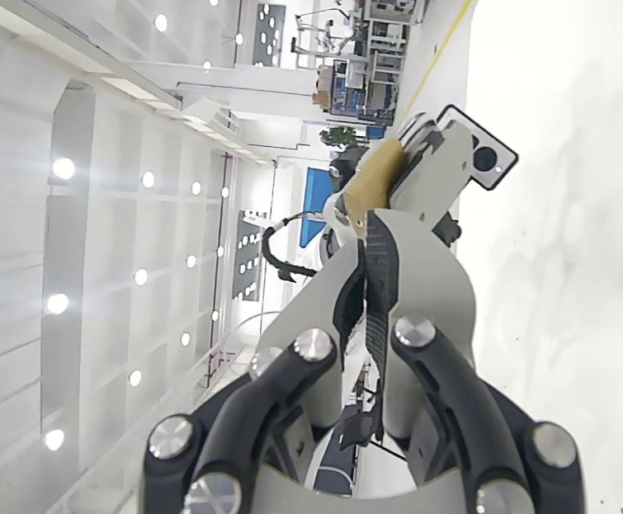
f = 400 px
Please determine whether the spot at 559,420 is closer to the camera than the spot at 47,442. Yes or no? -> Yes.
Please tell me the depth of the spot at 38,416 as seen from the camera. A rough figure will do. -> 3.60m.
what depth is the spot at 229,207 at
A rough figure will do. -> 6.25m.
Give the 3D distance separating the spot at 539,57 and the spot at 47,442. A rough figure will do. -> 4.64m.
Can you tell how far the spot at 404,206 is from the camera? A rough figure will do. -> 0.17m.
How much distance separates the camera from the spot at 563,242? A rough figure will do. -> 0.30m.
